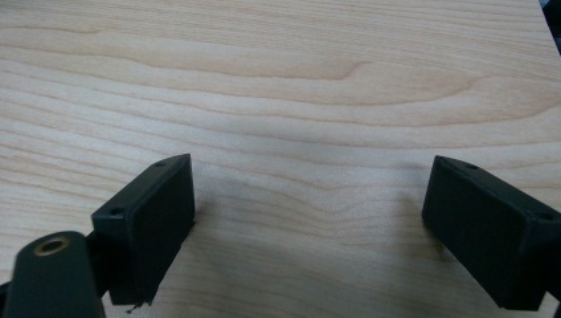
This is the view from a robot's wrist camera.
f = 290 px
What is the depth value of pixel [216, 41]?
around 0.142 metres
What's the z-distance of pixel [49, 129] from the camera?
around 0.118 metres
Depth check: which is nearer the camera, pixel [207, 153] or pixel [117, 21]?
pixel [207, 153]
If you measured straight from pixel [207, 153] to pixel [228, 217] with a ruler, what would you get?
around 0.028 metres
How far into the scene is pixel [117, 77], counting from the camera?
around 0.131 metres
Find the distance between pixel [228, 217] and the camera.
around 0.101 metres
